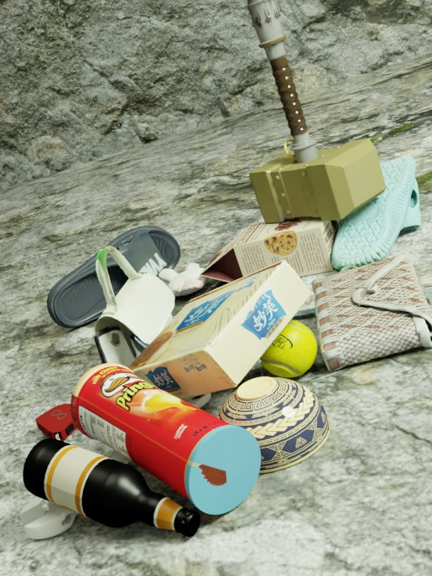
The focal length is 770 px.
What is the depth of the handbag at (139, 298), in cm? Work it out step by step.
Opposite edges: (113, 246), (113, 363)
True size parallel to the image plane ≈ 15.6 cm
Size in the image = 363 - 246 = 117 px
Depth = focal length · true size / size in the image = 770 · 15.6 / 117 = 102.7 cm
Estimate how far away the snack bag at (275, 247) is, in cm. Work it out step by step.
Opposite edges: (209, 261), (331, 252)
True size parallel to the image plane ≈ 19.1 cm
Size in the image = √((331 - 209)² + (261 - 252)²) = 122 px
Depth = focal length · true size / size in the image = 770 · 19.1 / 122 = 120.5 cm
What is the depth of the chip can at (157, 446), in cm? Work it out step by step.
Opposite edges: (81, 376), (252, 489)
True size parallel to the image plane ≈ 20.2 cm
Size in the image = √((252 - 81)² + (489 - 376)²) = 205 px
Depth = focal length · true size / size in the image = 770 · 20.2 / 205 = 75.9 cm
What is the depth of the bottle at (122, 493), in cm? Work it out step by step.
Opposite edges: (23, 465), (200, 524)
True size parallel to the image plane ≈ 17.4 cm
Size in the image = √((200 - 23)² + (524 - 465)²) = 187 px
Depth = focal length · true size / size in the image = 770 · 17.4 / 187 = 71.6 cm
